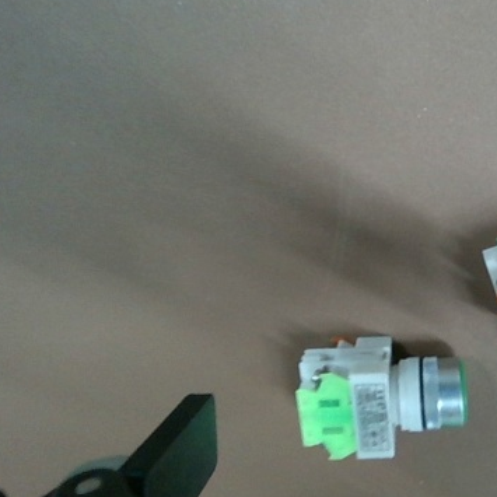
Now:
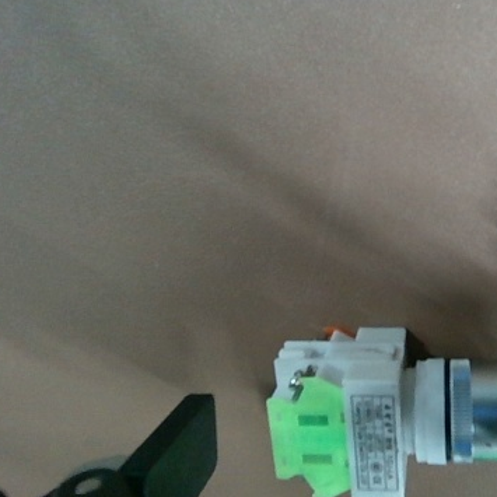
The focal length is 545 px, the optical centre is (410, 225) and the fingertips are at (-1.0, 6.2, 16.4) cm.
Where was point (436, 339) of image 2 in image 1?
[411, 341]
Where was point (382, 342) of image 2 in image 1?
[375, 347]
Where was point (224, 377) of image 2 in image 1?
[261, 375]
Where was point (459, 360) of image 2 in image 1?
[430, 357]
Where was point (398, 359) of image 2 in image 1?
[386, 358]
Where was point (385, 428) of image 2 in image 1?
[379, 406]
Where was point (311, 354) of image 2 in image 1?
[325, 358]
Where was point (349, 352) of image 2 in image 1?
[351, 355]
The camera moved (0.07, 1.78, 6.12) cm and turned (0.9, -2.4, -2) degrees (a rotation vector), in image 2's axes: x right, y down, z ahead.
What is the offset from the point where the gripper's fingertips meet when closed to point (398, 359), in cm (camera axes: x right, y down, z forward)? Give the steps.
Match in image 1: (386, 358)
Lens distortion: small
Corrected for the turn = (386, 358) rotated by (-0.9, 2.4, 2) degrees = (404, 366)
Shift in y = 366 - 359 = 7 px, too small to triangulate
Depth ≈ 14.5 cm
Right of the camera = (x - centre x) · depth / focal length = (398 - 410) · 14.5 / 545 = -0.3 cm
Down from the camera = (y - centre y) · depth / focal length = (359 - 225) · 14.5 / 545 = 3.6 cm
From the fingertips = (right, down, depth) - fingertips = (-0.3, 3.6, 14.5) - (-1.0, 6.2, 16.4) = (0.7, -2.6, -1.9) cm
Would closing now pinch that exact spot? no
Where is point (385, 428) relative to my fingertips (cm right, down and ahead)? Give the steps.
Match in image 1: (379, 406)
Lens distortion: small
Corrected for the turn = (379, 406) rotated by (-0.9, 2.4, 2) degrees = (395, 414)
Shift in y = 414 - 428 = -14 px
Pixels from centre = 414 - 225 = 189 px
Depth = (focal length · move down - pixels from centre · move ahead) / shift = (545 · 1.78 - 189 · 6.12) / (-14) = (970.1 - 1156.68) / (-14) = -186.58 / (-14) = 13.3 cm
Right of the camera = (x - centre x) · depth / focal length = (385 - 410) · 13.3 / 545 = -0.6 cm
Down from the camera = (y - centre y) · depth / focal length = (428 - 225) · 13.3 / 545 = 5.0 cm
From the fingertips = (right, down, depth) - fingertips = (-0.6, 5.0, 13.3) - (-1.0, 6.2, 16.4) = (0.4, -1.2, -3.1) cm
Would closing now pinch that exact spot? maybe
